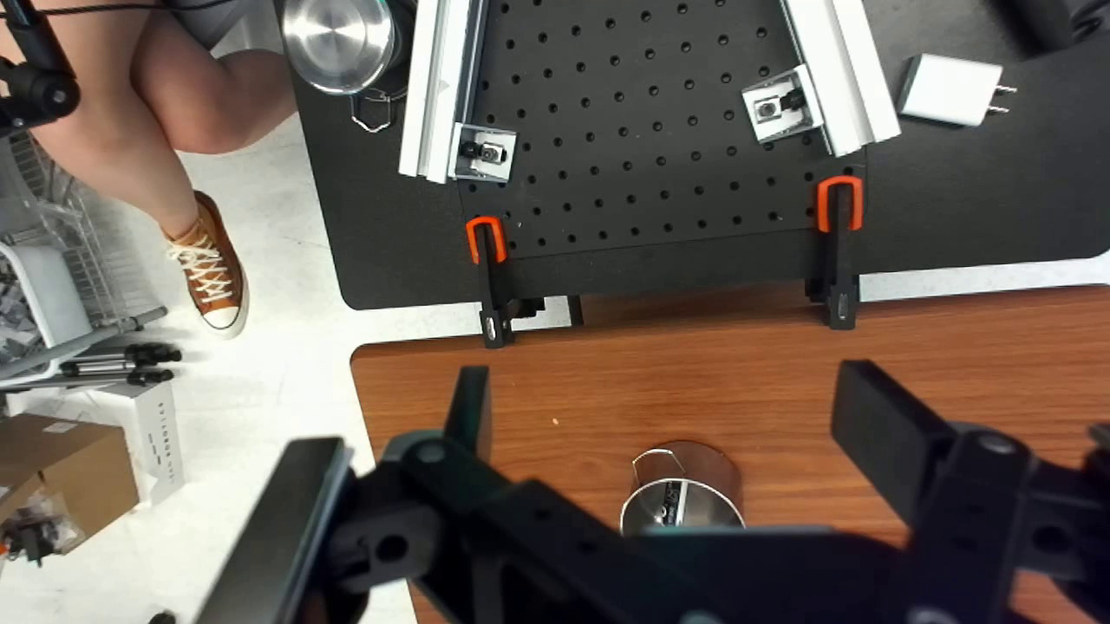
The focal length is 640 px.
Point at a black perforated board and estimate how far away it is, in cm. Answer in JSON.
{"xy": [614, 79], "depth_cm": 47.7}
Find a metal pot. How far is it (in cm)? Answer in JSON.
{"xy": [349, 35], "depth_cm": 48.2}
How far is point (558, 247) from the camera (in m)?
0.527
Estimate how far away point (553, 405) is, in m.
0.559
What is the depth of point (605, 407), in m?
0.546
